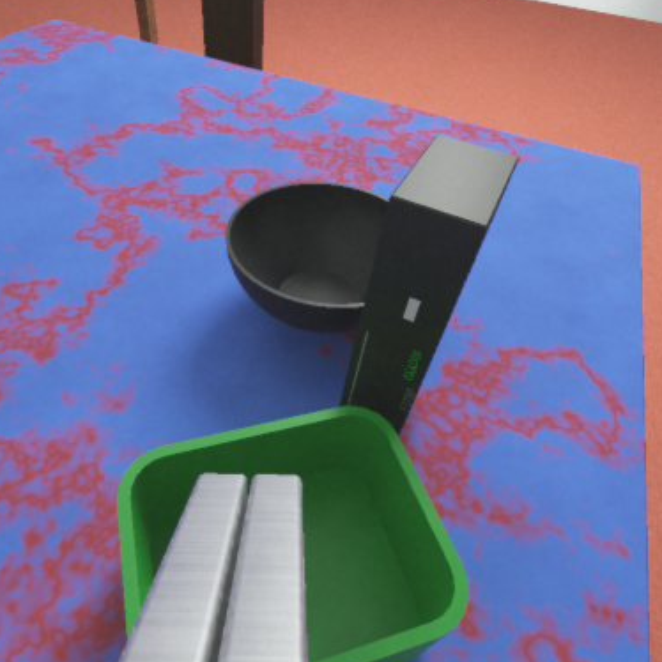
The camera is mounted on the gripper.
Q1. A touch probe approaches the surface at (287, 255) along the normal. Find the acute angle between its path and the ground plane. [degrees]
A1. 46

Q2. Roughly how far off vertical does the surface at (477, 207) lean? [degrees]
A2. 90

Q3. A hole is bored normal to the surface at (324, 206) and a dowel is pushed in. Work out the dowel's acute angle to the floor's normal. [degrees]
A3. 71

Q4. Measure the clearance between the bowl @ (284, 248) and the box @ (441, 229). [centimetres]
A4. 0.7

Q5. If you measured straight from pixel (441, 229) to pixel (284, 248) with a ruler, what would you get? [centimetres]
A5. 21.7

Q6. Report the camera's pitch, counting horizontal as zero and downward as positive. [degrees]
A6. 46

